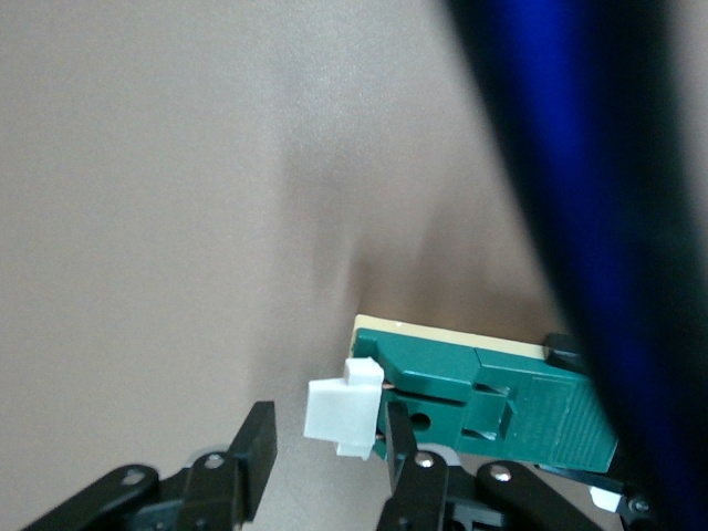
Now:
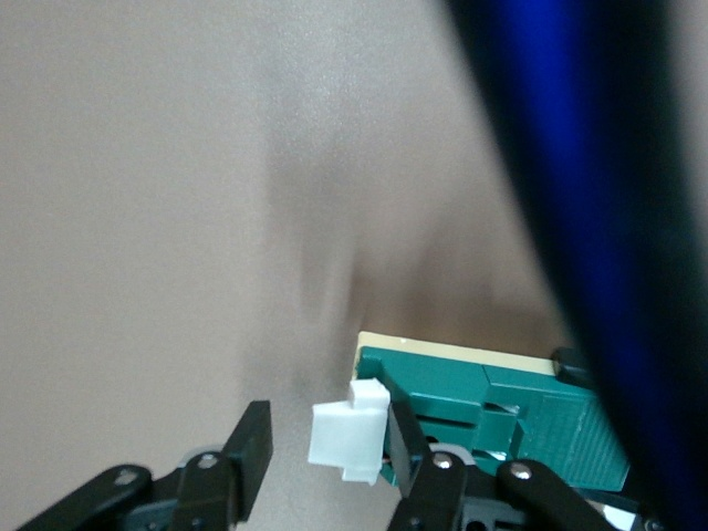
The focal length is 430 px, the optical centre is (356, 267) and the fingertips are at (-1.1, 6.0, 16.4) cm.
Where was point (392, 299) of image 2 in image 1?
[388, 283]
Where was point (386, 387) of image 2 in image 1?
[380, 366]
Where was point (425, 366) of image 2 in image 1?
[419, 348]
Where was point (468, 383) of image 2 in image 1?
[460, 364]
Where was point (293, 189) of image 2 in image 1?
[294, 175]
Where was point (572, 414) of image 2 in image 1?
[560, 396]
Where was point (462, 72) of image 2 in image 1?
[459, 64]
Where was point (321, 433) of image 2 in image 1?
[316, 408]
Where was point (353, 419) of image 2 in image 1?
[348, 395]
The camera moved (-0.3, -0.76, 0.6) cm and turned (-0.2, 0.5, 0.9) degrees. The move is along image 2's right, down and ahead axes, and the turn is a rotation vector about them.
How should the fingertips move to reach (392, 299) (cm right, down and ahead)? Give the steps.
Match in image 1: (388, 283)
Lens distortion: small
Without the rotation = (388, 283) rotated by (0.2, -0.5, -0.9) degrees = (384, 281)
Shift in y = 281 - 299 = -18 px
Pixels from centre = 281 - 267 = 14 px
Depth = (focal length * move down - pixels from centre * move ahead) / shift = (430 * (-0.76) - 14 * 0.6) / (-18) = (-326.8 - 8.4) / (-18) = -335.2 / (-18) = 18.6 cm
Right of the camera = (x - centre x) * depth / focal length = (392 - 356) * 18.6 / 430 = 1.6 cm
Down from the camera = (y - centre y) * depth / focal length = (299 - 267) * 18.6 / 430 = 1.4 cm
From the fingertips = (right, down, depth) - fingertips = (1.6, 1.4, 18.6) - (-1.1, 6.0, 16.4) = (2.7, -4.6, 2.2) cm
Is that point where the fingertips would close? no
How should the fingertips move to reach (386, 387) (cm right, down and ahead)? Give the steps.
Match in image 1: (380, 366)
Lens distortion: small
Without the rotation = (380, 366) rotated by (0.2, -0.5, -0.9) degrees = (378, 364)
Shift in y = 364 - 387 = -23 px
Pixels from centre = 364 - 267 = 97 px
Depth = (focal length * move down - pixels from centre * move ahead) / shift = (430 * (-0.76) - 97 * 0.6) / (-23) = (-326.8 - 58.2) / (-23) = -385 / (-23) = 16.7 cm
Right of the camera = (x - centre x) * depth / focal length = (386 - 356) * 16.7 / 430 = 1.2 cm
Down from the camera = (y - centre y) * depth / focal length = (387 - 267) * 16.7 / 430 = 4.7 cm
From the fingertips = (right, down, depth) - fingertips = (1.2, 4.7, 16.7) - (-1.1, 6.0, 16.4) = (2.3, -1.3, 0.3) cm
Is that point where the fingertips would close? maybe
